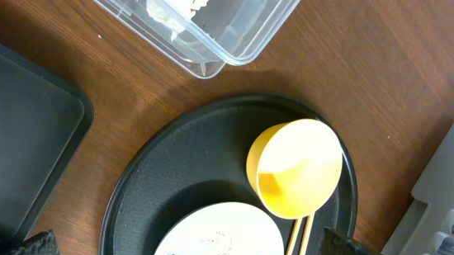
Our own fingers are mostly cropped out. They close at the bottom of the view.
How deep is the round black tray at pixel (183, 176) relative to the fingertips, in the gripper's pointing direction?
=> Looks like 203 mm.
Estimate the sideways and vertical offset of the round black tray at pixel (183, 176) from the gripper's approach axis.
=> It's 8 mm left and 97 mm down in the gripper's frame.
